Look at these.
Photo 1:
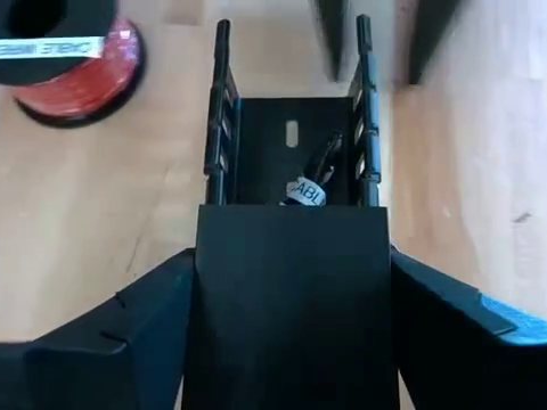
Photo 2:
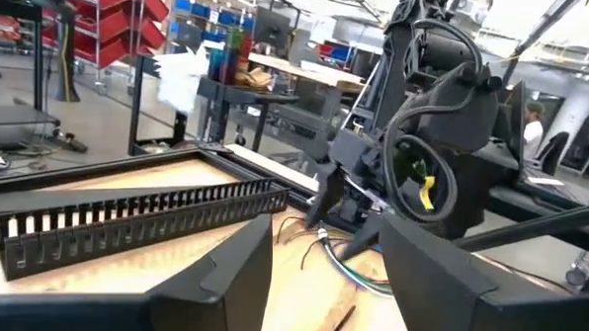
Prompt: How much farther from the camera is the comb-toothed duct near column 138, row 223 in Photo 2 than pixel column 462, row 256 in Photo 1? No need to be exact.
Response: 25 centimeters

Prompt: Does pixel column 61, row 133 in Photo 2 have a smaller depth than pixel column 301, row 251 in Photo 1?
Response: No

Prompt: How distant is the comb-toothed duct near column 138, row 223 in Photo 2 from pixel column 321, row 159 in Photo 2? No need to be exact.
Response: 24 centimeters

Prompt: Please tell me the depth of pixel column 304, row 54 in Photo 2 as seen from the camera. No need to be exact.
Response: 247 centimeters

